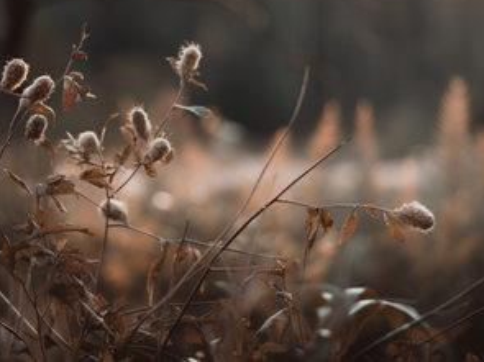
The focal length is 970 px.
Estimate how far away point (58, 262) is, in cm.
54.3
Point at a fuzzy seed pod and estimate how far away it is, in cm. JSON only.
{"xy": [414, 217], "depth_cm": 54.4}
